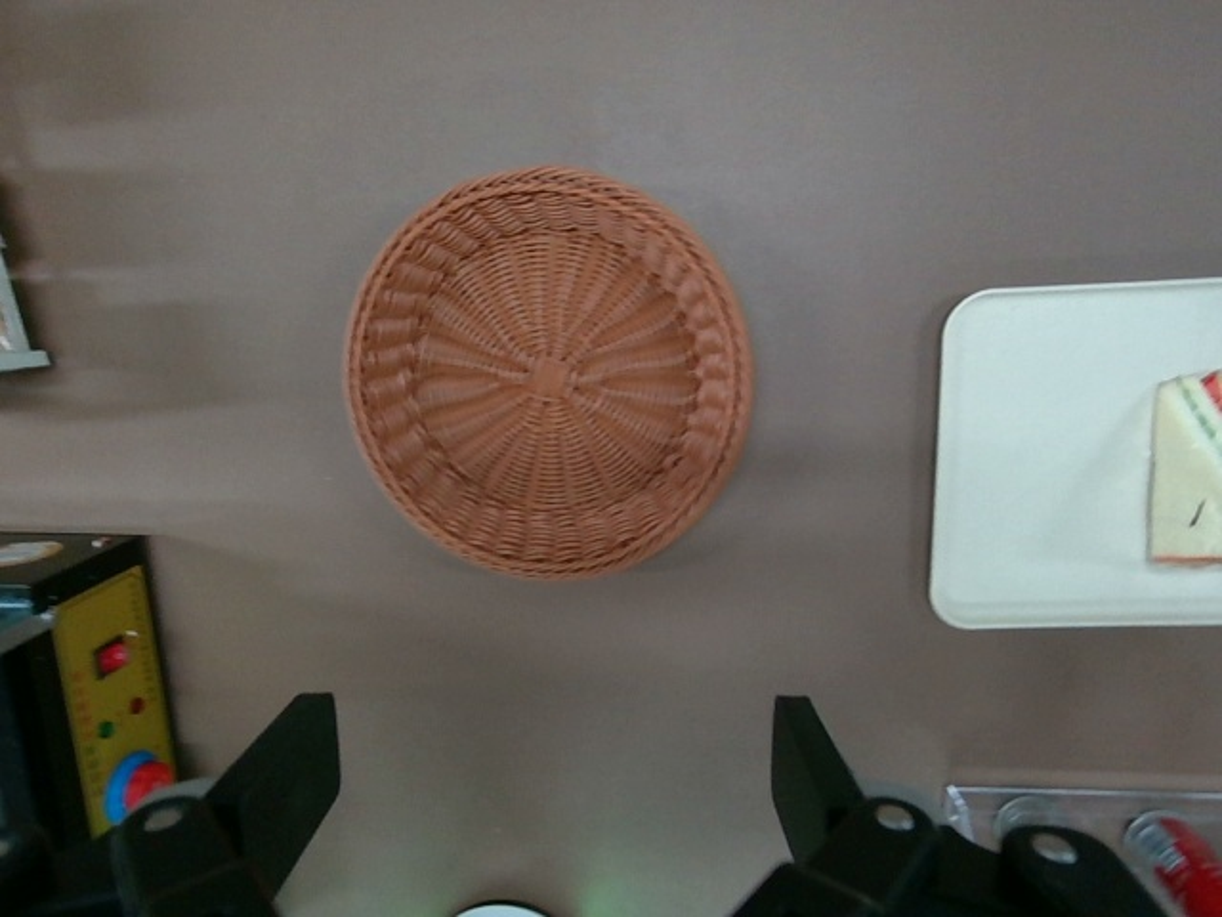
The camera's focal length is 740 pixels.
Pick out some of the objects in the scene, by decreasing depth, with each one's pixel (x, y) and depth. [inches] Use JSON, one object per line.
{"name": "black and yellow machine", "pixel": [86, 736], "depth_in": 22.4}
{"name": "round wicker basket", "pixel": [548, 371], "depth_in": 22.2}
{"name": "white rectangular tray", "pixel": [1047, 394], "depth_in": 21.8}

